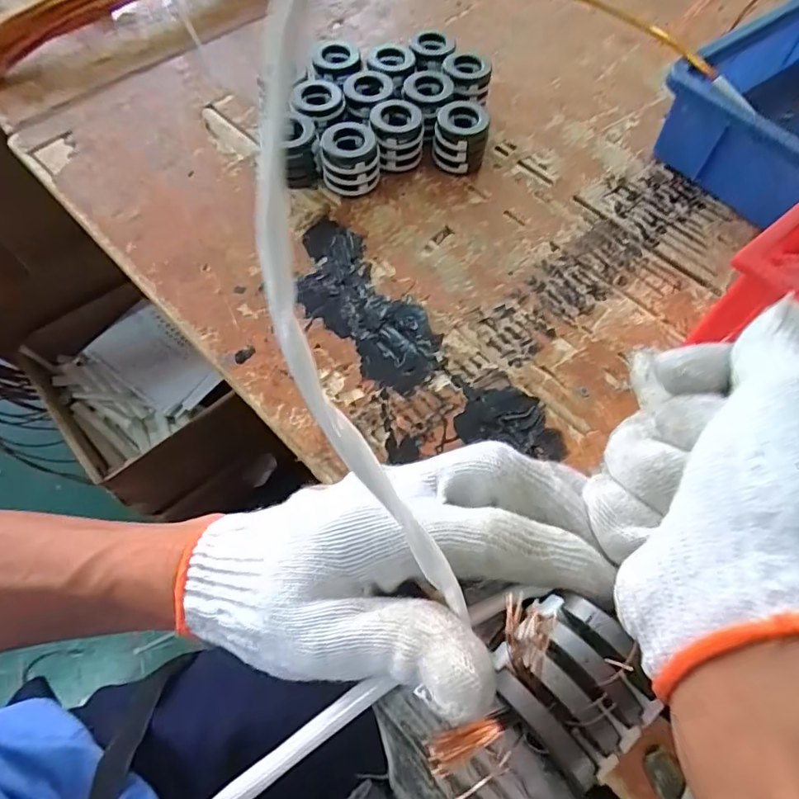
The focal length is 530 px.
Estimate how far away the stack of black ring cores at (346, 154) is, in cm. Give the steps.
Edge pixels: (349, 121), (349, 197)
Real span ≈ 6.7 cm
Apparent span = 197 - 121 = 76 px
Depth = focal length × real span / apparent span = 530 × 6.7 / 76 = 46.7 cm
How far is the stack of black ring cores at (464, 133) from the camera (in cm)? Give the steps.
Edge pixels: (460, 100), (460, 175)
Real span ≈ 6.9 cm
Apparent span = 175 - 100 = 75 px
Depth = focal length × real span / apparent span = 530 × 6.9 / 75 = 48.8 cm
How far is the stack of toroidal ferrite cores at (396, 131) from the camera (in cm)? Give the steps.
Edge pixels: (396, 98), (396, 173)
Real span ≈ 6.8 cm
Apparent span = 173 - 98 = 75 px
Depth = focal length × real span / apparent span = 530 × 6.8 / 75 = 48.1 cm
